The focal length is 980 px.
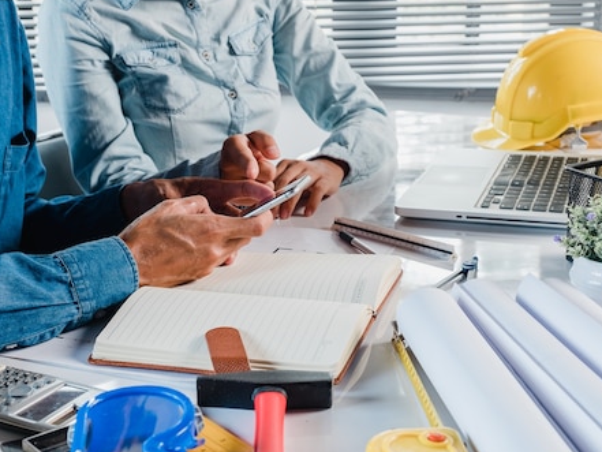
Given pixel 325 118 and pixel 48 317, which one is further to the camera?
pixel 325 118

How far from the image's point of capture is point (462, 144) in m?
1.92

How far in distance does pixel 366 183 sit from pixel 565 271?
0.52 meters

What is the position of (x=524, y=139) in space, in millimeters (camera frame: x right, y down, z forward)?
(408, -157, 1795)

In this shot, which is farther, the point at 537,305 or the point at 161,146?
the point at 161,146

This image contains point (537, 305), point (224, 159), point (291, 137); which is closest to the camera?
point (537, 305)

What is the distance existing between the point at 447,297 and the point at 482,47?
202 centimetres

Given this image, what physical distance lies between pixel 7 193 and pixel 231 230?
35 cm

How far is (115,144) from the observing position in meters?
1.57

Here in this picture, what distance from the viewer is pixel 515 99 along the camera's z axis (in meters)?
1.79

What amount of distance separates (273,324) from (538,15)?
208 cm

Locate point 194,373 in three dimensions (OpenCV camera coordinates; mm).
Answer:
(-94, 131, 865)

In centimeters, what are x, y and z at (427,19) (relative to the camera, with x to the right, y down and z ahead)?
(37, -59, 282)

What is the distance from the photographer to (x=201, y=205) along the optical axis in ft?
3.90

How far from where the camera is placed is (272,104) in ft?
6.07

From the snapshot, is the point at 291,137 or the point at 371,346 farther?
the point at 291,137

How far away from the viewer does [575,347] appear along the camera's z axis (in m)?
0.81

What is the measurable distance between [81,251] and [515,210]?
641 millimetres

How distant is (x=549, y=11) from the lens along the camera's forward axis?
2734 millimetres

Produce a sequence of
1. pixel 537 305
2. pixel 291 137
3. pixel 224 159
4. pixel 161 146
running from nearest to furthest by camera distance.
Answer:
pixel 537 305
pixel 224 159
pixel 161 146
pixel 291 137

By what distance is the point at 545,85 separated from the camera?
1756mm

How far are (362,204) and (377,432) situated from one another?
77 centimetres

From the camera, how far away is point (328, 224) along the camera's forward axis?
1.41 metres
